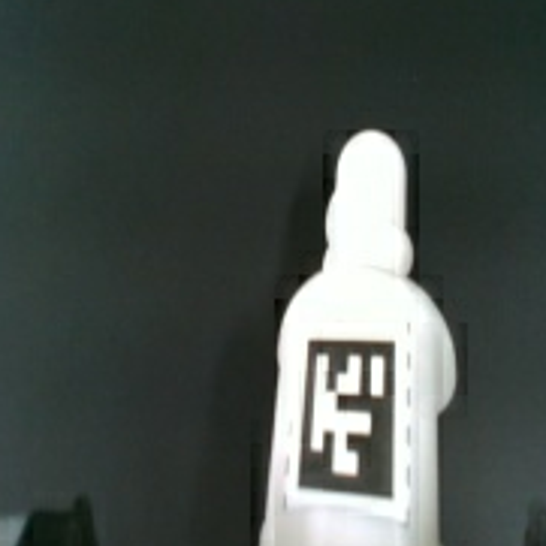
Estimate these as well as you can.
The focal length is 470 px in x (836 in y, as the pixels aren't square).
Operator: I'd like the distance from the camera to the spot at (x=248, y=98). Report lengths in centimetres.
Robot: Roughly 16.7 cm from the viewpoint.
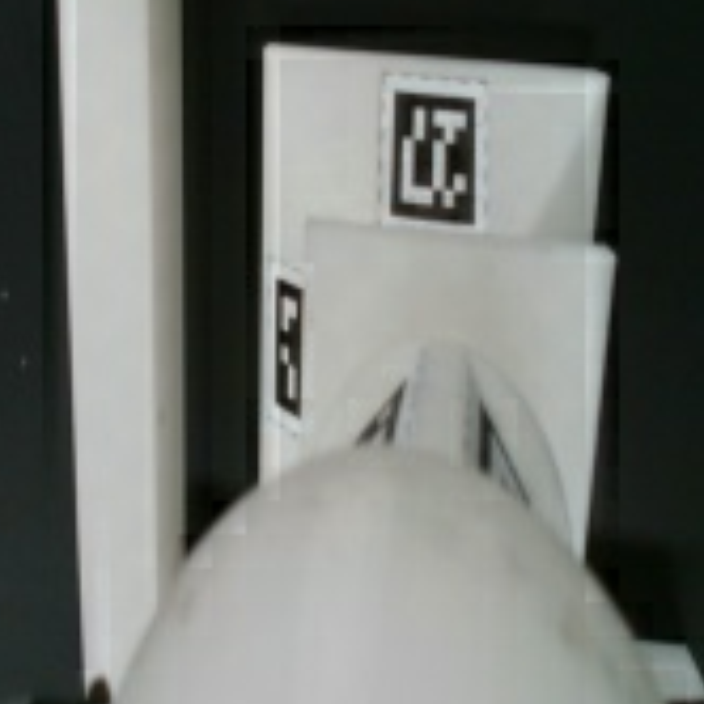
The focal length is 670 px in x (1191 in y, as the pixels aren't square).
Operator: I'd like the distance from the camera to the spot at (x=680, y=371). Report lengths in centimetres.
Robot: Roughly 19.4 cm from the viewpoint.
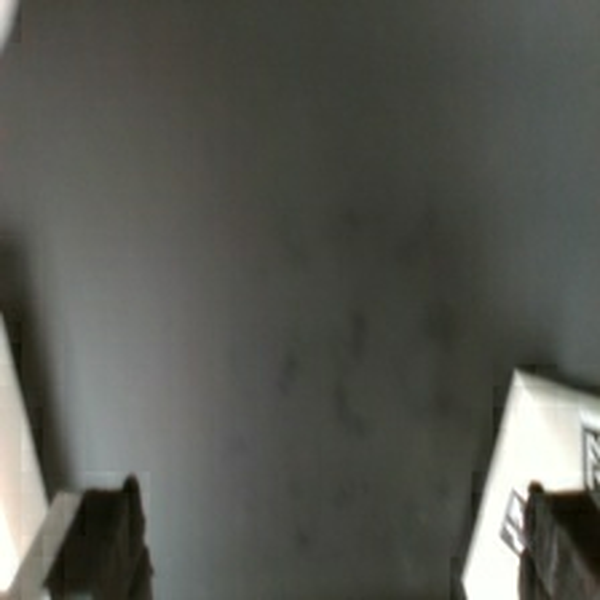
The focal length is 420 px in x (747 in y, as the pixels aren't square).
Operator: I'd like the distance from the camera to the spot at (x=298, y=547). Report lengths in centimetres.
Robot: Roughly 26.1 cm from the viewpoint.
